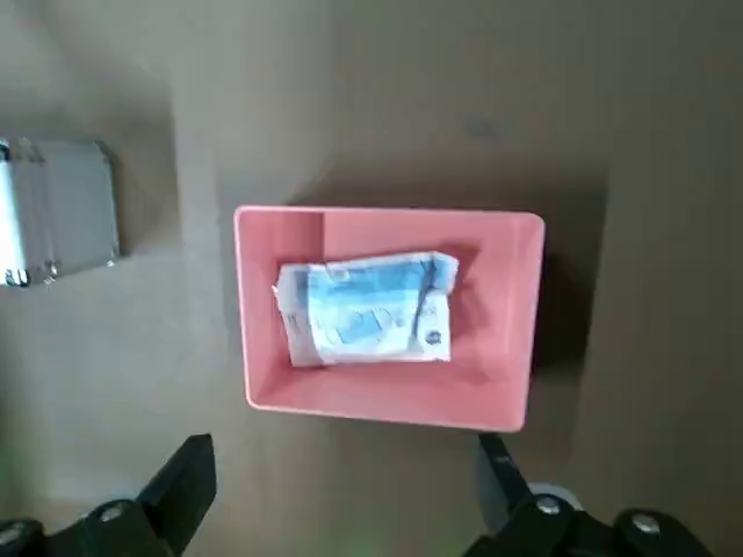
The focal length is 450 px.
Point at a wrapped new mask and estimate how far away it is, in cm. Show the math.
Location: (370, 311)
Endpoints: (280, 312), (448, 305)
Size in pixels = sqrt((448 - 280)^2 + (312 - 305)^2) = 168 px
Real size ≈ 22.1 cm
Depth = focal length * real size / size in pixels = 450 * 22.1 / 168 = 59.2 cm
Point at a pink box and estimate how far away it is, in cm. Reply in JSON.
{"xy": [382, 402], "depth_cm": 54.5}
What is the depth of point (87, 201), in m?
0.560
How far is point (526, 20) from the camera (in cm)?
48.2
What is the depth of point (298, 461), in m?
0.671
